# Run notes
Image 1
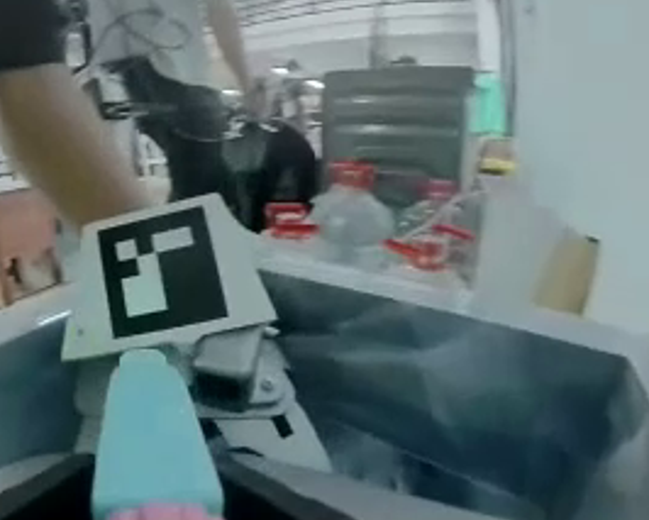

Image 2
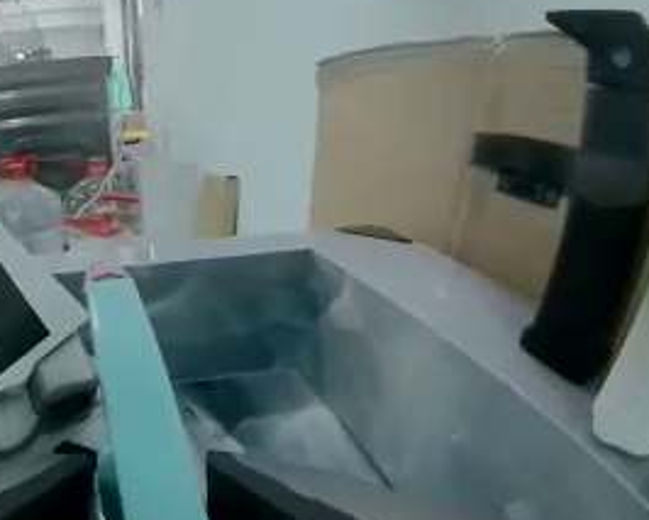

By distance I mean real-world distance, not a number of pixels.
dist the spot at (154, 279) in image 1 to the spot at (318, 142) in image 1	50 inches
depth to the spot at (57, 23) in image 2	151 inches
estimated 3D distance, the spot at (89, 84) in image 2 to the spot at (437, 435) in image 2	52 inches
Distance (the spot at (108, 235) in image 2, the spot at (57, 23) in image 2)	218 inches
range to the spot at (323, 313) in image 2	14 inches
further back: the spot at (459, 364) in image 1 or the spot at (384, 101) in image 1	the spot at (384, 101) in image 1
